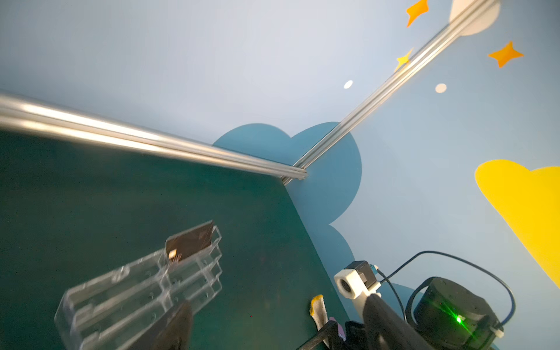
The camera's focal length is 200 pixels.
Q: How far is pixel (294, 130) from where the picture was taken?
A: Approximately 0.644 m
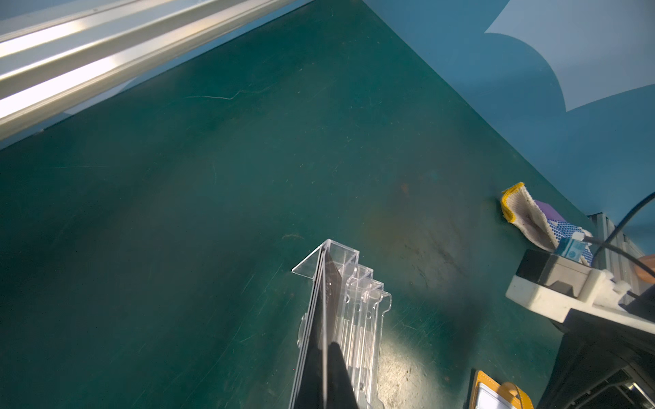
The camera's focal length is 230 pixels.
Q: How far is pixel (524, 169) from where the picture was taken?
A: Approximately 0.464 m
